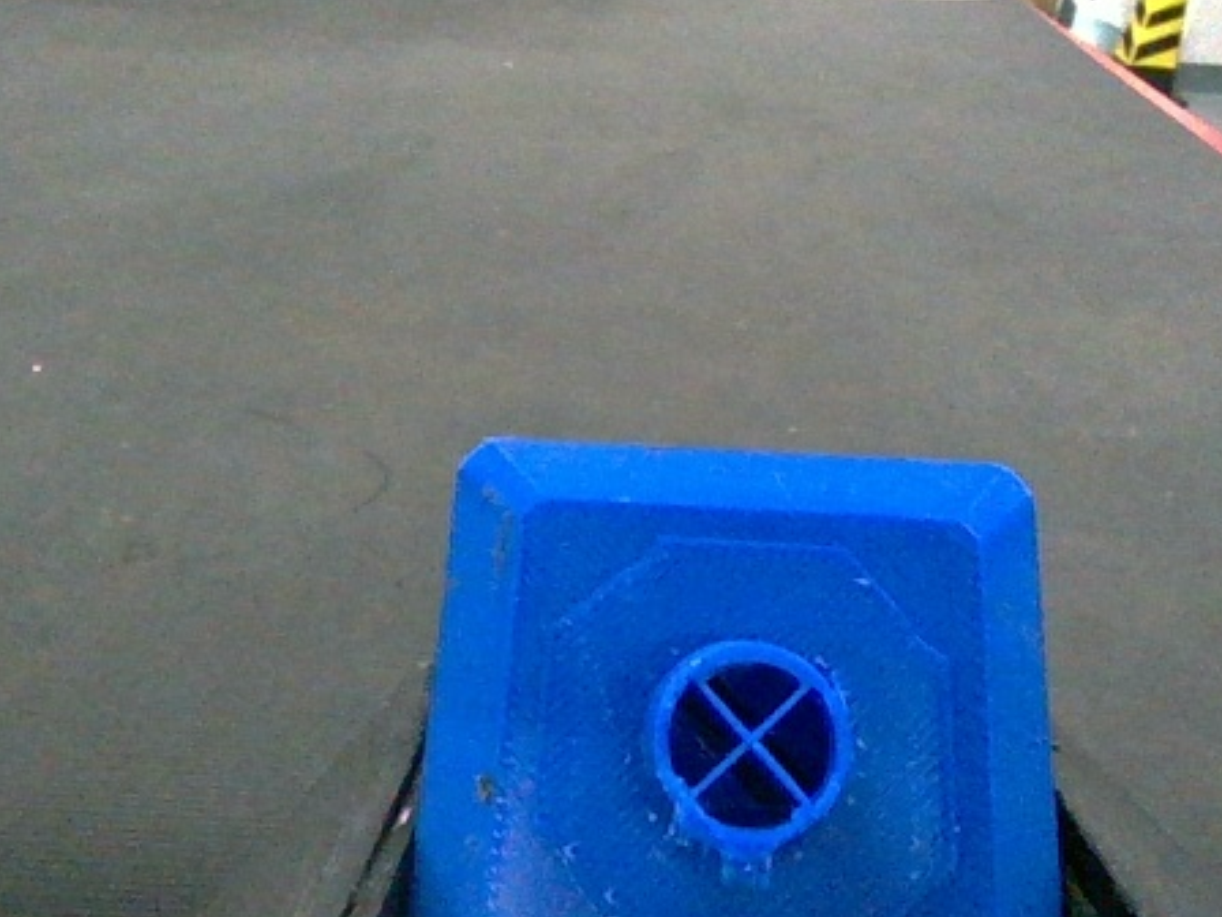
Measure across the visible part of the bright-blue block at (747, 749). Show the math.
Real span ≈ 4.3 cm
Edges: (429, 749), (1048, 749)
Span in pixels = 1048 - 429 = 619 px
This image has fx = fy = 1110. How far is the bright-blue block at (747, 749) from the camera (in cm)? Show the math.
Depth = focal length · real span / span in pixels = 1110 · 4.3 / 619 = 7.7 cm
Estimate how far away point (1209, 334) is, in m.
0.676
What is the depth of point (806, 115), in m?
1.012
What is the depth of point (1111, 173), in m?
0.924
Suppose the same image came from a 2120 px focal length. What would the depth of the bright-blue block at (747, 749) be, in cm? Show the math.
Depth = focal length · real span / span in pixels = 2120 · 4.3 / 619 = 14.7 cm
